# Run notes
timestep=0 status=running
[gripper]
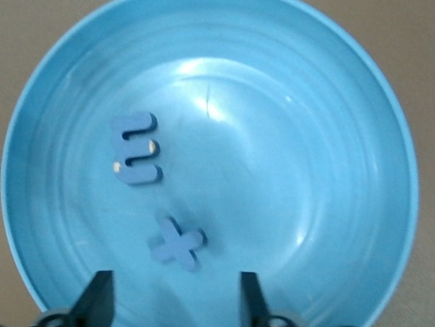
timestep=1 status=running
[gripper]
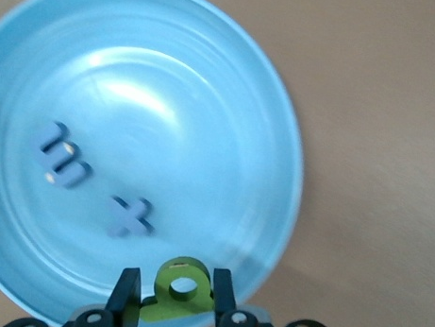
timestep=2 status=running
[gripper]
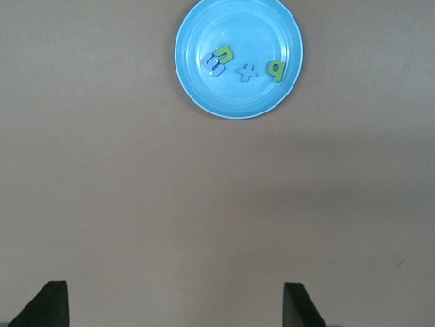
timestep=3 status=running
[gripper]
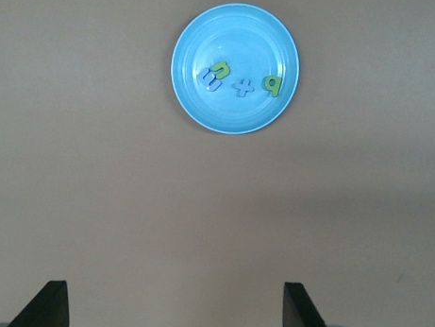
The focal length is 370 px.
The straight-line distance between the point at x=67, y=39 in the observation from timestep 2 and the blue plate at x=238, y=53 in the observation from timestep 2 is 0.280 meters.
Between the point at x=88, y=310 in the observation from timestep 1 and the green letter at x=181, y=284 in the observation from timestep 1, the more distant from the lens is the green letter at x=181, y=284 in the observation from timestep 1.
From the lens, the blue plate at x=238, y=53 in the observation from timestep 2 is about 0.589 meters away.
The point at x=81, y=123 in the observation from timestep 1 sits 0.211 meters from the camera.
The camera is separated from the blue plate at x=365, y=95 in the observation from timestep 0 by 0.168 meters.
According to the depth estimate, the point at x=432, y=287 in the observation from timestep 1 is 0.218 meters from the camera.
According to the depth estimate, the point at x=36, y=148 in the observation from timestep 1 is 0.209 meters from the camera.
